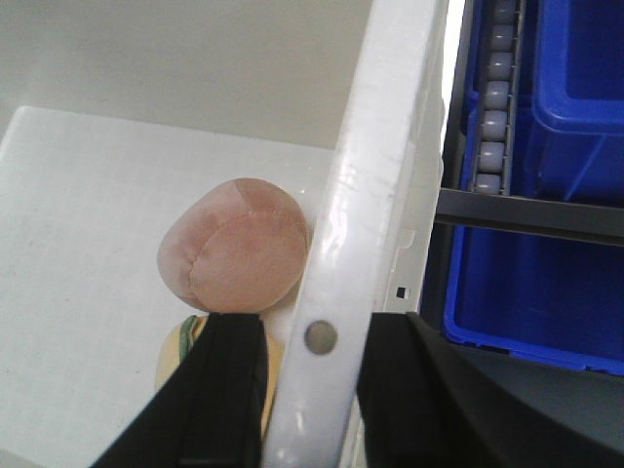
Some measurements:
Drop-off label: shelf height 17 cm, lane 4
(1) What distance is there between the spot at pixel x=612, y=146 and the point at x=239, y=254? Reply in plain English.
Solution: I'd say 27.1 centimeters.
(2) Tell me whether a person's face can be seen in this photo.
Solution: No, none is visible.
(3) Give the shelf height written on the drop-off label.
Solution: The shelf height is 17 cm.
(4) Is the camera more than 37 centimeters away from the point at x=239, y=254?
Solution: No
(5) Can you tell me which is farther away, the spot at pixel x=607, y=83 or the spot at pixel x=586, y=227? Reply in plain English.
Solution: The spot at pixel x=607, y=83 is further.
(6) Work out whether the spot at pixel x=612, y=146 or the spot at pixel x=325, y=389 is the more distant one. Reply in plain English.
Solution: I'd go with the spot at pixel x=612, y=146.
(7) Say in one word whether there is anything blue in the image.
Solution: Yes
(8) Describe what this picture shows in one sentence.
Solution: A wrist or gripper camera looks down past black gripper fingers into a pale bin holding a pinkish rounded object and a yellowish one with a green edge, with a row of metal rollers and blue containers to the right.
